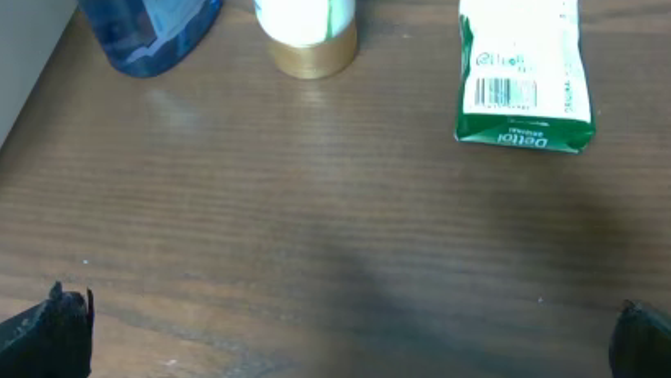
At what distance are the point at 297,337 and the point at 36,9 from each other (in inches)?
8.79

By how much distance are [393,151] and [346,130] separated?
1.01 inches

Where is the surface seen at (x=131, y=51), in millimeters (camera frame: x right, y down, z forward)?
(-103, -70, 267)

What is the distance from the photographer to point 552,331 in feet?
0.644

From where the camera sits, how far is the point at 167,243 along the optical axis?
0.230 metres

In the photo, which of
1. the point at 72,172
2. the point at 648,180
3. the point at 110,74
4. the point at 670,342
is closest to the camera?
the point at 670,342

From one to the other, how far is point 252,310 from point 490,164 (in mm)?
118

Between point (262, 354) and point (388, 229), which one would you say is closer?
point (262, 354)

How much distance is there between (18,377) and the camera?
0.080 meters

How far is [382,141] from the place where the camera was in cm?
24.6

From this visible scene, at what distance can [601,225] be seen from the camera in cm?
21.5

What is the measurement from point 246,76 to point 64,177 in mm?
100

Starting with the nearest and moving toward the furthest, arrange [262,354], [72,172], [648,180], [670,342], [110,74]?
1. [670,342]
2. [262,354]
3. [648,180]
4. [72,172]
5. [110,74]

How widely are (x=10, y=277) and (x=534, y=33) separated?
0.253 meters

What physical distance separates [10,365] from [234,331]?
0.437ft

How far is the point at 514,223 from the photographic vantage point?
0.219m

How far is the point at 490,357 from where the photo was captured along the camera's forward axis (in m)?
0.194

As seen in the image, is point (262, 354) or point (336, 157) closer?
point (262, 354)

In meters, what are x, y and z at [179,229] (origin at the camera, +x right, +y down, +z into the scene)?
(-0.067, 0.017, 0.233)

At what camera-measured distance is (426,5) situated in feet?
0.956

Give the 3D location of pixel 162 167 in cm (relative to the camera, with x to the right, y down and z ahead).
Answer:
(-8.1, -1.0, 25.0)

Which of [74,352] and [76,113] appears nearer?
[74,352]

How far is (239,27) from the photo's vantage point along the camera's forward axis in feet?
0.972
